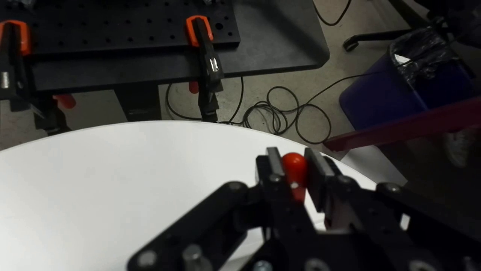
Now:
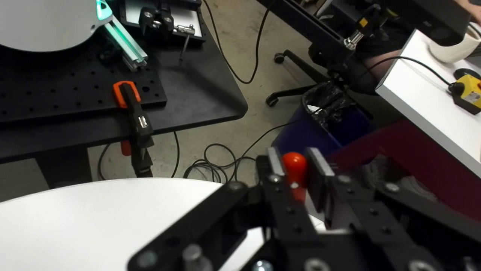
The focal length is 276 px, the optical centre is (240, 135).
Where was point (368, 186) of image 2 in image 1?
[445, 154]
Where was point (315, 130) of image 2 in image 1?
[397, 86]
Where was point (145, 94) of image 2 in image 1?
[218, 32]
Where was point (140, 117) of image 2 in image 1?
[212, 59]
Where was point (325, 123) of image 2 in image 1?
[413, 78]
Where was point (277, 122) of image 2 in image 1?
[352, 70]
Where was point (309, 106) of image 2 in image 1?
[396, 56]
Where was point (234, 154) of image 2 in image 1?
[298, 99]
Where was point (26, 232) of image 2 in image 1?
[104, 159]
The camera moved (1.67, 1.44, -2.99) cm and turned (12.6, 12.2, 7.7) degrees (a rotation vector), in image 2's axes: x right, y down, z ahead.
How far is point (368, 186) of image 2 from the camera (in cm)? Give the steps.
Match in image 1: (445, 154)
Lens distortion: small
Corrected for the turn = (445, 154) rotated by (-12.6, -12.2, -7.7) degrees = (374, 189)
Parallax in x = 374 − 368 = 6 px, too small to triangulate
Estimated depth ≈ 153.4 cm
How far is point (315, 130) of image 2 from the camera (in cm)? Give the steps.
Match in image 1: (397, 86)
Lens distortion: small
Corrected for the turn = (397, 86) rotated by (-12.6, -12.2, -7.7) degrees = (321, 134)
Parallax in x = 321 − 315 = 6 px, too small to triangulate
Estimated depth ≈ 112.0 cm
